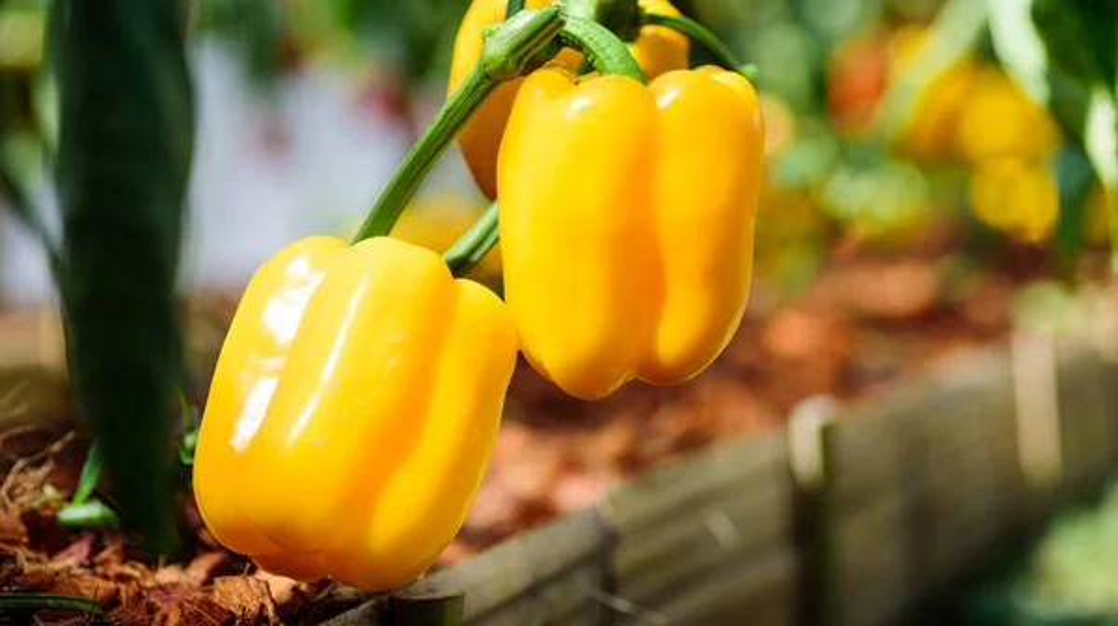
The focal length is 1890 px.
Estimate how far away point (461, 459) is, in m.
0.49
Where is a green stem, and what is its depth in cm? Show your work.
Position in the image: (703, 40)
Opposite edges: (645, 13), (755, 73)
Apparent size = √((755 − 645)² + (73 − 13)²) = 125 px
Real size ≈ 3.5 cm
Distance = focal length × real size ÷ apparent size = 1890 × 3.5 ÷ 125 = 52.9 cm
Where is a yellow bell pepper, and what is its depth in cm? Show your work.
Position in the image: (351, 412)
Opposite edges: (284, 572), (422, 248)
Apparent size = √((422 − 284)² + (572 − 248)²) = 352 px
Real size ≈ 9.1 cm
Distance = focal length × real size ÷ apparent size = 1890 × 9.1 ÷ 352 = 48.9 cm
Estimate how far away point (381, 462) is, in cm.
48.4
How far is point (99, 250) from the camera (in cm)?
43.1
